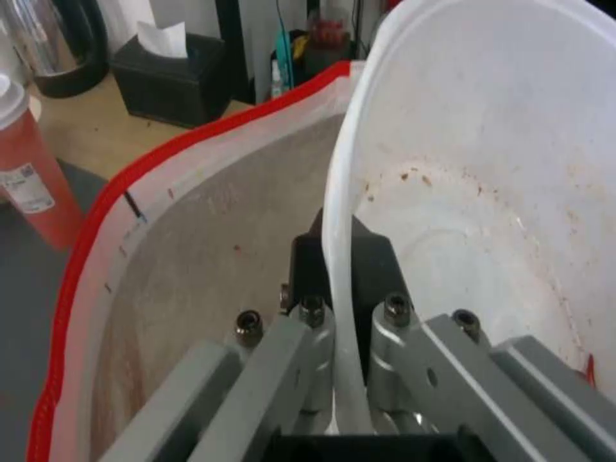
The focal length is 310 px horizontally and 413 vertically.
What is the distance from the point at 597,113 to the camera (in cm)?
17.3

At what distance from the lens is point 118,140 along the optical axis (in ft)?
2.088

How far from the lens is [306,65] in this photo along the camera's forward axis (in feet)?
3.575

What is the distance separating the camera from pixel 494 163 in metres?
0.204

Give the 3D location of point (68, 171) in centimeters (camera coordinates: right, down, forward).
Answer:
(-45.4, -8.3, 58.7)

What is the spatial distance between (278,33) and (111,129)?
1.965ft

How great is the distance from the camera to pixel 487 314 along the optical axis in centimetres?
19.2

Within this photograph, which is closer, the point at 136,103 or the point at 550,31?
the point at 550,31

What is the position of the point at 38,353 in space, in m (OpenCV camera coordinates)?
(-0.354, 0.123, 0.406)

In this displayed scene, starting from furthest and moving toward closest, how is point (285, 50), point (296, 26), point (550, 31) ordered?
1. point (296, 26)
2. point (285, 50)
3. point (550, 31)

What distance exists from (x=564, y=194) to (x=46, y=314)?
1.937 feet

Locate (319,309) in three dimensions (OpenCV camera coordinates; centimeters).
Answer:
(0.3, 1.8, 9.3)

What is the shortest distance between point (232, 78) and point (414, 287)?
1.997 feet

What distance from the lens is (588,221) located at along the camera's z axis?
186mm

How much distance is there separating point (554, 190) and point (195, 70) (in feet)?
1.924

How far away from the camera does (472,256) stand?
0.652ft

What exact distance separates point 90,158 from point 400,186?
64.1 centimetres

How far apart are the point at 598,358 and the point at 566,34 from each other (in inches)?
5.53

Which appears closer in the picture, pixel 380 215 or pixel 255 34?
pixel 380 215

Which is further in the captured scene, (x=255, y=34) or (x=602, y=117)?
(x=255, y=34)

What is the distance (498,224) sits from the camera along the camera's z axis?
206 mm

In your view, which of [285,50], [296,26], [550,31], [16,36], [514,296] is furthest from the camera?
[296,26]

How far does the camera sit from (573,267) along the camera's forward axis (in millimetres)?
193
